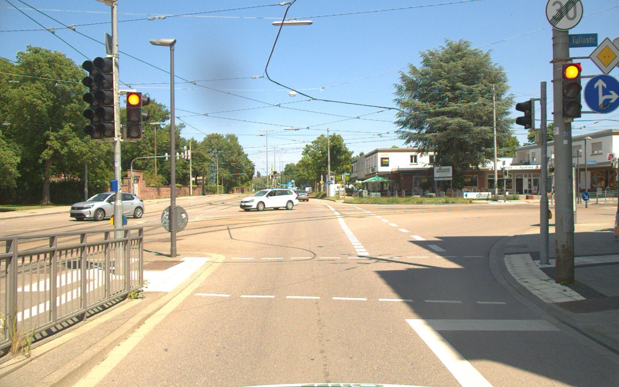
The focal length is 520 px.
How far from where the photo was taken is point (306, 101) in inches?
980

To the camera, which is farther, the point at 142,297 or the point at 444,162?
the point at 444,162

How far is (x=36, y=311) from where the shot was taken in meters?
4.63

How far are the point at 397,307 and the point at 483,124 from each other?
5799cm

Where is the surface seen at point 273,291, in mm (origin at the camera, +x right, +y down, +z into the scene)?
(-632, 1477, 8017)

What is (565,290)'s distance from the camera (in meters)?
7.81

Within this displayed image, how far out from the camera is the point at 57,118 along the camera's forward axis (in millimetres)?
49789

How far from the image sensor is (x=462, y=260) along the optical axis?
11.2 m

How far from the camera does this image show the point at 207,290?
8.13 meters

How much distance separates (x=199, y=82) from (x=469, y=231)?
37.3ft

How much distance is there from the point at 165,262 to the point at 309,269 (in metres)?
3.24

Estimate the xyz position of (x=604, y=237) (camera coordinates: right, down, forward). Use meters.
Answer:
(7.96, 1.22, 14.28)

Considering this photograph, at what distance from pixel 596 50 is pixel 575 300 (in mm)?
3766

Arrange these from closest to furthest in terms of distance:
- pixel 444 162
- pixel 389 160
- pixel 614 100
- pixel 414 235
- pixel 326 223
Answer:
1. pixel 614 100
2. pixel 414 235
3. pixel 326 223
4. pixel 444 162
5. pixel 389 160

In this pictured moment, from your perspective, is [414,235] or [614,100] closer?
[614,100]

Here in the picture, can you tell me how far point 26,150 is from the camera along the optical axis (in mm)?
46490

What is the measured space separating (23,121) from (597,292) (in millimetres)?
49715

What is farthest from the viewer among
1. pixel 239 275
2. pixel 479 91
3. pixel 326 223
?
pixel 479 91

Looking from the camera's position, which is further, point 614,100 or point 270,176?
point 270,176

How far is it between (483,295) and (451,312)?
1303 millimetres

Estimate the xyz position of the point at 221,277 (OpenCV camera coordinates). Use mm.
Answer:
(-1655, 1486, 9267)

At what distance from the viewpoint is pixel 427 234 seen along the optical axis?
17254 millimetres

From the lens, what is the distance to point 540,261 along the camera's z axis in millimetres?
10648
